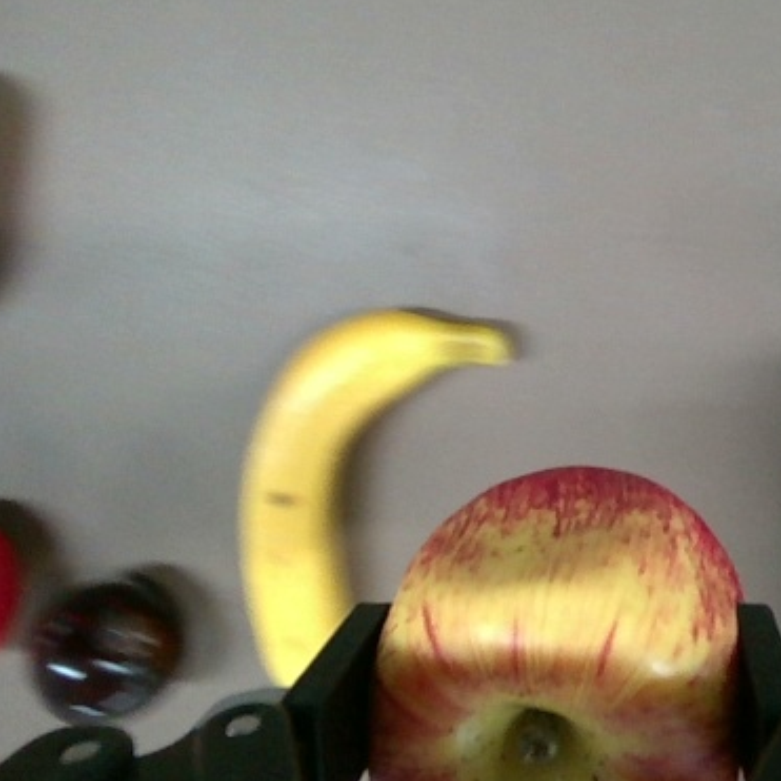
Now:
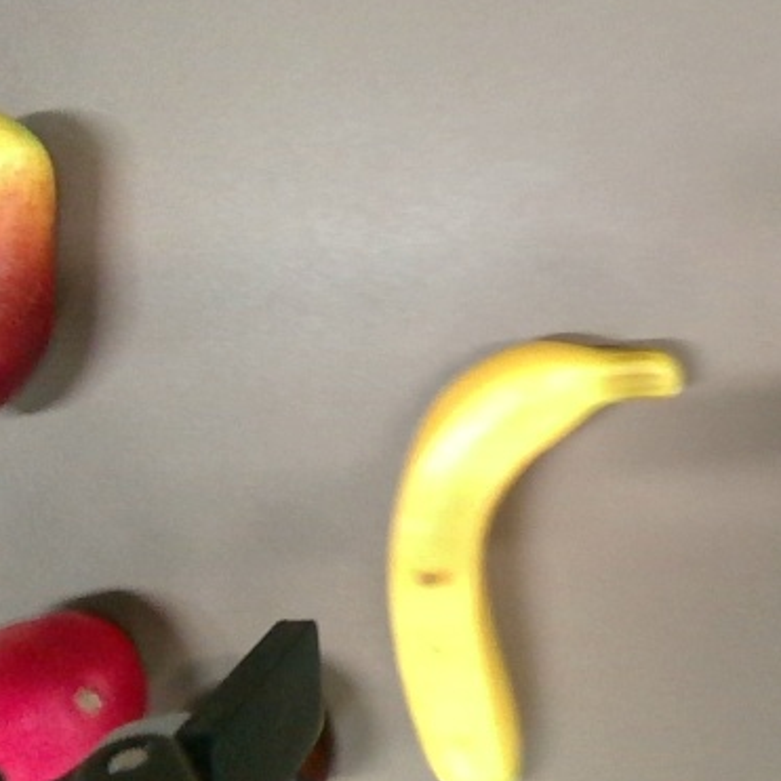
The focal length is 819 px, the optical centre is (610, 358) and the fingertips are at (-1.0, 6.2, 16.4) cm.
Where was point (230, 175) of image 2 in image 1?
[141, 143]
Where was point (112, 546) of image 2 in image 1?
[1, 458]
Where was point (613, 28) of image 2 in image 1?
[478, 61]
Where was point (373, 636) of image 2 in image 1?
[231, 553]
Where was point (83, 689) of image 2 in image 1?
out of view
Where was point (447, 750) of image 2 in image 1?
[280, 649]
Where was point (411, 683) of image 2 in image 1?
[256, 589]
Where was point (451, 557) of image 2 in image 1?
[298, 484]
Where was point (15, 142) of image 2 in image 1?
out of view
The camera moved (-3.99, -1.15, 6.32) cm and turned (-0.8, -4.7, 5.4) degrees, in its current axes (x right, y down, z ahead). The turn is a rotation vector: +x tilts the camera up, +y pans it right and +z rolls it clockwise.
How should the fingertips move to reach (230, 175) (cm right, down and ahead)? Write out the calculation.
In image 1: (141, 143)
Lens distortion: small, but the point shifts too little to triangulate reliably
Estimated depth ≈ 30.1 cm
Right of the camera ≈ -14.1 cm
Down from the camera ≈ -6.8 cm
From the fingertips = (right, down, depth) - fingertips = (-14.1, -6.8, 30.1) - (-1.0, 6.2, 16.4) = (-13.1, -13.0, 13.7) cm
Between the fingers? no
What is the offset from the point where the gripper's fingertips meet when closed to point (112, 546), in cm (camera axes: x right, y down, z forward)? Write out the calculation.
In image 1: (1, 458)
Lens distortion: small
Without the rotation = (1, 458) rotated by (0.8, 4.7, -5.4) degrees = (111, 492)
Parallax in y = 492 - 546 = -54 px
Pixels from centre = 492 - 358 = 134 px
Depth = (focal length * move down - pixels from centre * move ahead) / parallax = (819 * (-1.15) - 134 * 6.32) / (-54) = (-941.85 - 846.88) / (-54) = -1788.73 / (-54) = 33.1 cm
Right of the camera ≈ -20.4 cm
Down from the camera ≈ 7.7 cm
From the fingertips = (right, down, depth) - fingertips = (-20.4, 7.7, 33.1) - (-1.0, 6.2, 16.4) = (-19.4, 1.5, 16.7) cm
Between the fingers? no
